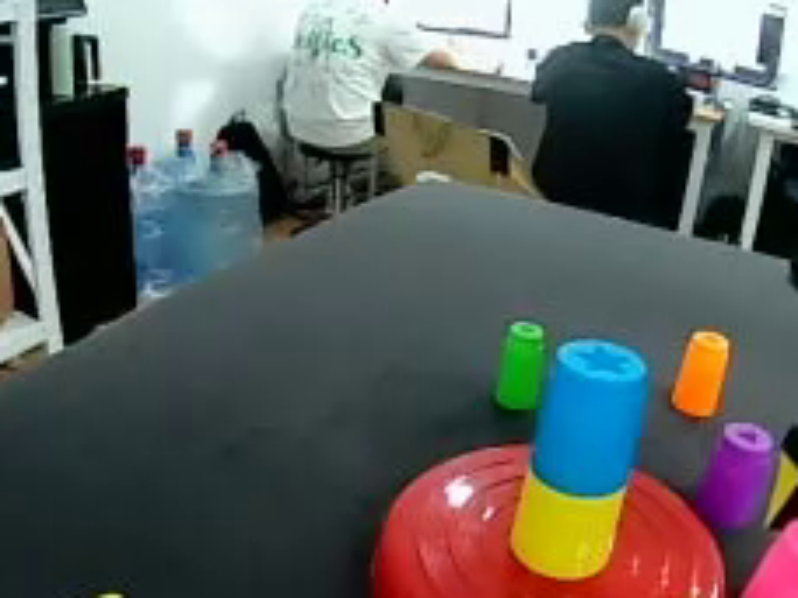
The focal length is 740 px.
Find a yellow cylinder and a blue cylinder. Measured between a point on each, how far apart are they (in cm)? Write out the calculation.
Yellow cylinder: at (565, 533), depth ≈ 30.5 cm
Blue cylinder: at (596, 386), depth ≈ 28.1 cm
Difference in the image plane ≈ 6.5 cm
Depth difference = 30.5 − 28.1 = 2.4 cm
Distance = √(difference in the image plane² + depth difference²) = √(6.5² + 2.4²) = 6.9 cm
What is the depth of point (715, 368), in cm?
48.0
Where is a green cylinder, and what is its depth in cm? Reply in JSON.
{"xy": [519, 386], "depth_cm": 48.2}
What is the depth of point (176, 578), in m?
0.327
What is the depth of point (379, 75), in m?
2.352
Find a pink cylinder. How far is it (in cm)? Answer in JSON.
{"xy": [775, 596], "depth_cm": 29.0}
